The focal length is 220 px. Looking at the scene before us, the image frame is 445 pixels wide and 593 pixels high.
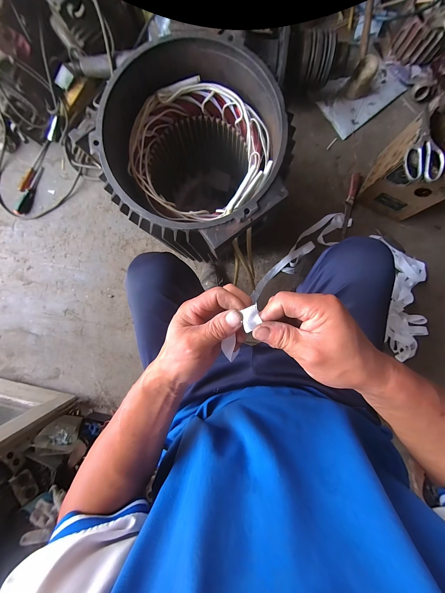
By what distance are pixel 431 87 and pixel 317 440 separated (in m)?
1.25

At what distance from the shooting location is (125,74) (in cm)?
39.9

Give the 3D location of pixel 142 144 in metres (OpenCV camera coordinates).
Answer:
(-0.167, -0.320, 0.454)

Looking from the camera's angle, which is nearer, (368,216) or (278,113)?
(278,113)

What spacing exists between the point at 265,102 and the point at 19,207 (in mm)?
980

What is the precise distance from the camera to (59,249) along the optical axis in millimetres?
871

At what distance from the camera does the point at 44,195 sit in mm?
866

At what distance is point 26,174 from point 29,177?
0.041ft

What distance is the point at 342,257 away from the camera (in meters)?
0.36

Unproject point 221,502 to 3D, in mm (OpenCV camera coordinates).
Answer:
(-1, 198, 208)

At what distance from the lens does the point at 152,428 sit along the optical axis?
0.864 feet

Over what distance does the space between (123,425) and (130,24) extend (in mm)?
1240

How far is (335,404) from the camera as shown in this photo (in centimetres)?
32.5

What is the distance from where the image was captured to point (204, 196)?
838 millimetres

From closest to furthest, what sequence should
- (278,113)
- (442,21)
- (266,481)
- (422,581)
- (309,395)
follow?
(422,581)
(266,481)
(309,395)
(278,113)
(442,21)

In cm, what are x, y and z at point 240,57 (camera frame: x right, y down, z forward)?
(3.3, -44.4, 40.0)

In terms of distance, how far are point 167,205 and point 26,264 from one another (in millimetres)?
800

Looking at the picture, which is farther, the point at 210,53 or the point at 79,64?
the point at 79,64

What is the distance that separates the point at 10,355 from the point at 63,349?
24.0 centimetres

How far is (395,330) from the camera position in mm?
785

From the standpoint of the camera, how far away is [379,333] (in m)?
0.36

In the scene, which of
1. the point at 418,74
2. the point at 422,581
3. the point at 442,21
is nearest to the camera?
the point at 422,581

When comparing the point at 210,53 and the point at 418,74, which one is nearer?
the point at 210,53
